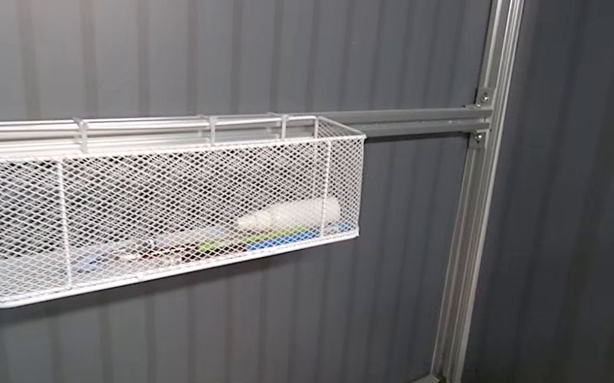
Could you figure out which of point (529, 173) and point (279, 84) is farther away? point (529, 173)
Work out how far point (483, 117) is from the camera's viewpoint. [inches] Number only. 32.9
Could you estimate how much farther point (270, 104) is from the camera than point (255, 239) (inches)? Number only. 4.4
